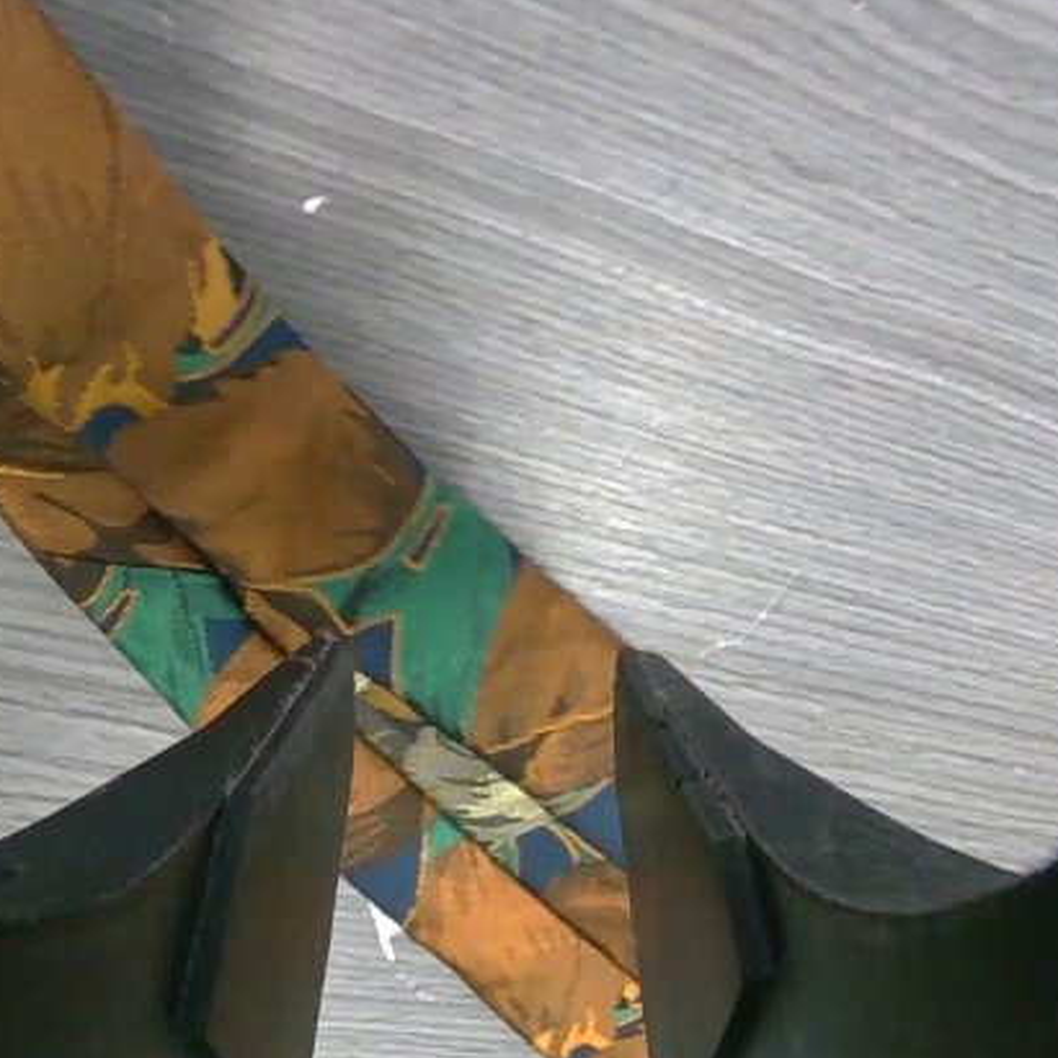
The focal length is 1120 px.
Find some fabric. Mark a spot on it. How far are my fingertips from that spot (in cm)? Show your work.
Where the fingertips would meet: pixel (479, 667), depth ~ 14.9 cm
Fabric: pixel (236, 519), depth ~ 16.3 cm
Forward = object depth - fingertip depth = 16.3 - 14.9 = 1.4 cm
Right of the fingertips ~ -3.6 cm
Down from the fingertips ~ -2.0 cm
Straight-line distance = sqrt(forward**2 + right**2 + down**2) = sqrt(1.4**2 + (-3.6)**2 + (-2.0)**2) = 4.3 cm
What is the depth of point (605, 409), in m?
0.182
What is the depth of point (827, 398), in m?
0.191
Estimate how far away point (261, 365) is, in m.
0.157
